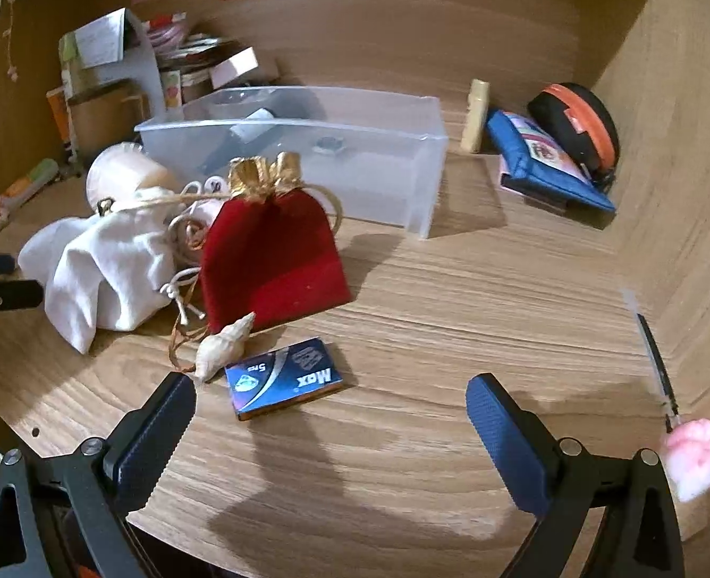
### What's farther from the viewpoint: the point at [186, 371] or the point at [378, 15]?
the point at [378, 15]

### How far away from the viewer does the point at [206, 77] sit?
approx. 345 millimeters

### The point at [572, 135]: more than 500 millimeters from the lens or not? Reply YES or NO.
NO

### The point at [112, 125] is how far from the camera?
approx. 291 millimeters

### How far is the point at [135, 60] from me, looking through this camera?
approx. 277 millimeters

### What's the straight distance from the point at [135, 60] over to the point at [186, 371]?
approx. 416 millimeters

### Could you estimate how far the point at [281, 175] is from the camera?
approx. 159 millimeters

